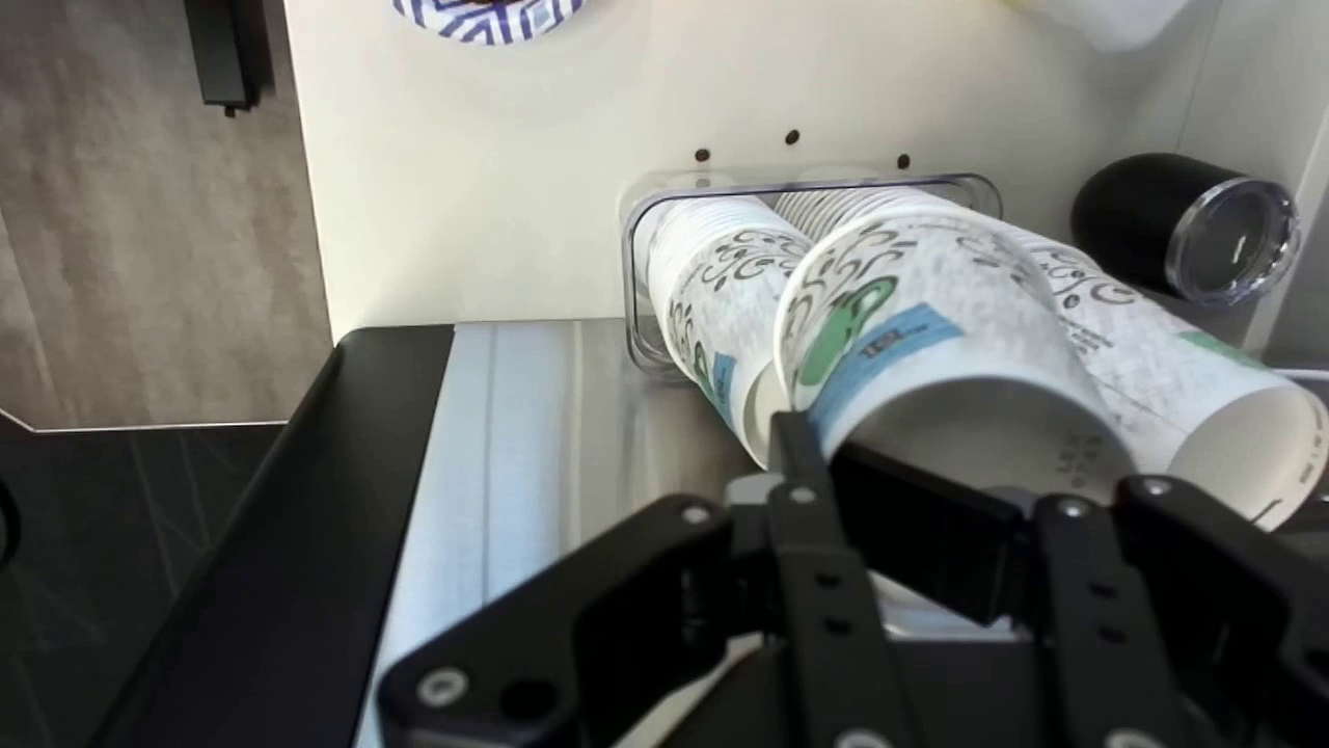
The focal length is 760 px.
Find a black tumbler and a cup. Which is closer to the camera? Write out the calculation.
Black tumbler: at (1184, 224), depth ≈ 45.8 cm
Cup: at (929, 370), depth ≈ 15.2 cm
Compare the depths: 15.2 < 45.8
Closer to the camera: cup
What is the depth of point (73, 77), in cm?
119.5
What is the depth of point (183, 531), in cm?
154.7
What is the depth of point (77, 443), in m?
1.439
